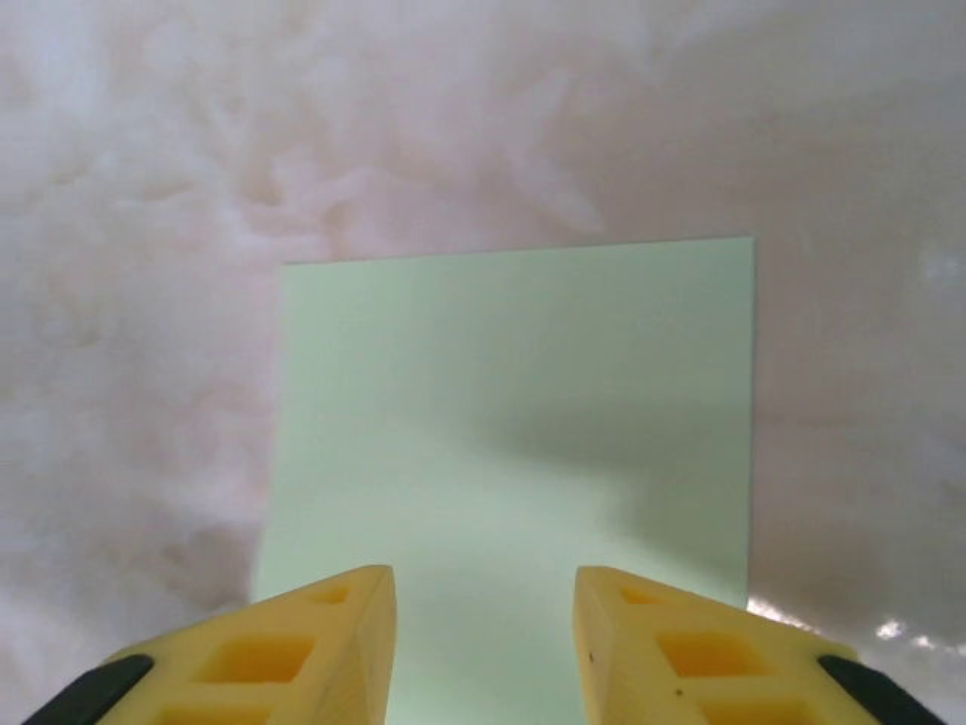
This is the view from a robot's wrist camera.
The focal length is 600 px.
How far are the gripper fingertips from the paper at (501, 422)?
Approximately 3.1 cm.

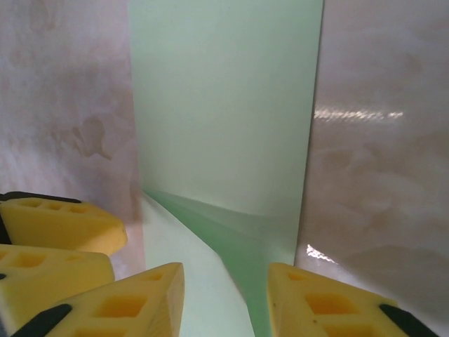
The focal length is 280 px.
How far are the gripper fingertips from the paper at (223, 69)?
Approximately 7.7 cm.

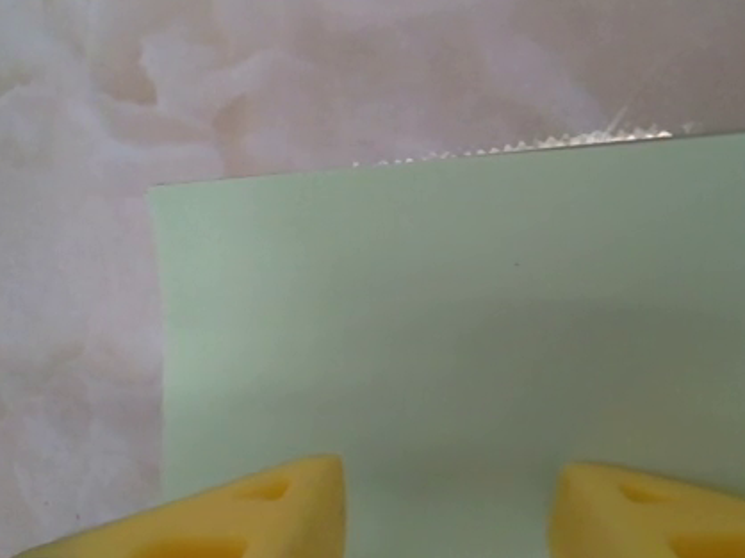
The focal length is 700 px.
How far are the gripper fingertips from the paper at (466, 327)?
Approximately 2.2 cm.

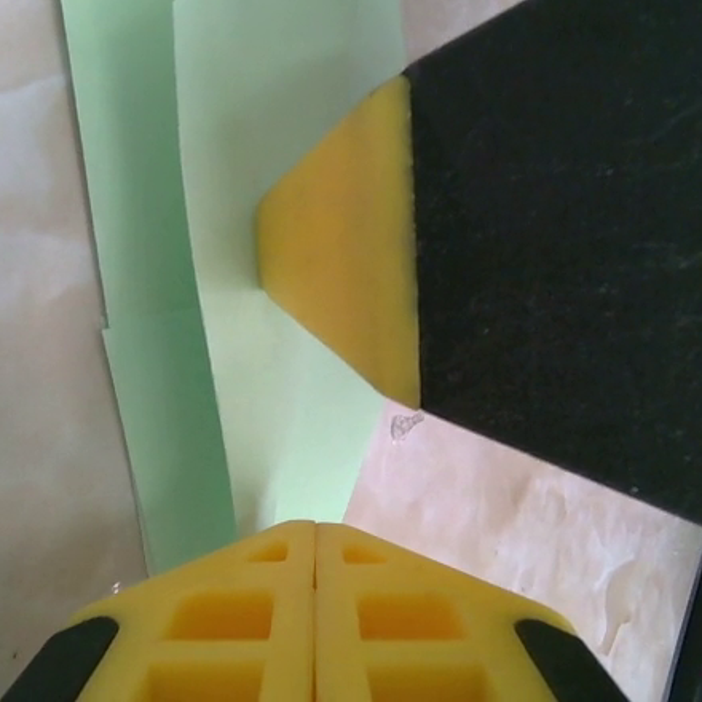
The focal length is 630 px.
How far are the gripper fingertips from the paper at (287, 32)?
Approximately 10.2 cm.

